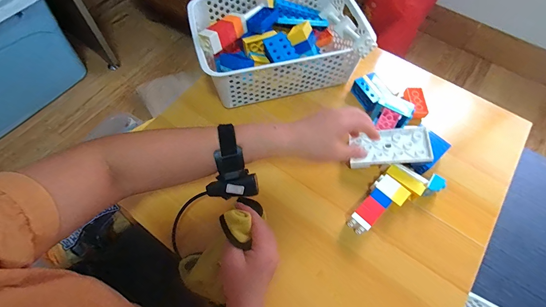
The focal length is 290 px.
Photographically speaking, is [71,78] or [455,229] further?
[71,78]

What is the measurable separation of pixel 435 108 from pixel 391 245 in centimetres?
33.8

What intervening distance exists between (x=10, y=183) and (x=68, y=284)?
4.08 inches

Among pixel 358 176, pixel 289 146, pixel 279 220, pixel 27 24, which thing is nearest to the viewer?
pixel 289 146

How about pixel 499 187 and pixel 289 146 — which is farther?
pixel 499 187

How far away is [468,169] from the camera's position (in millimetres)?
541

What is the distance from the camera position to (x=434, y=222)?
0.475 metres

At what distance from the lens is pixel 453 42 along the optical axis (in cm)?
135.2

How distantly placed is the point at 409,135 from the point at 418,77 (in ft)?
0.772

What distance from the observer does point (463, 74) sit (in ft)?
4.303

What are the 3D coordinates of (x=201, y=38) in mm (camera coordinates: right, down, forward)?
(-124, -200, 499)

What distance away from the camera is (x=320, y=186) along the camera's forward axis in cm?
49.2

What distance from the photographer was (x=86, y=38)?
1.096 metres

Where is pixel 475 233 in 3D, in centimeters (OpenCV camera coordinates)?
(33.3, 13.1, 47.4)

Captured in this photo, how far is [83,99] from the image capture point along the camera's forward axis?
3.856ft

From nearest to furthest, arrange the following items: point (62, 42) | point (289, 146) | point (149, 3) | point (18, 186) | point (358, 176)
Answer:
1. point (18, 186)
2. point (289, 146)
3. point (358, 176)
4. point (62, 42)
5. point (149, 3)

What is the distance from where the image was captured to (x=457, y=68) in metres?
1.324

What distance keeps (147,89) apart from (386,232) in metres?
1.051

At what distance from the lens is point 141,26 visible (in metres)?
1.412

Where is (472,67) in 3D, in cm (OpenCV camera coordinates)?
(92.0, -39.3, 132.3)

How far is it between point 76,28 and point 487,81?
67.07 inches

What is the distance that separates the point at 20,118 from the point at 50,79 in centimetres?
18.0

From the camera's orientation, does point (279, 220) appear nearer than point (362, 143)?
Yes
